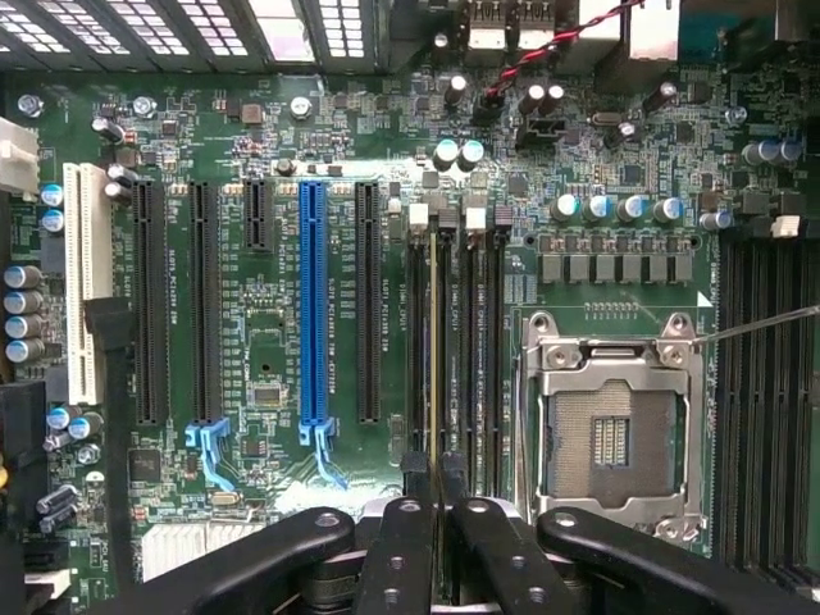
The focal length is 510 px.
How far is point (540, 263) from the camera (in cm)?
19.5
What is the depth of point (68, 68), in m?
0.19
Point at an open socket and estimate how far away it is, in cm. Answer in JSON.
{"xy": [615, 429], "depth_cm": 19.9}
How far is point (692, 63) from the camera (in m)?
0.20
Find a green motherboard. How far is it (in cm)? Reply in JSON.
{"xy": [269, 385], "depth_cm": 19.5}
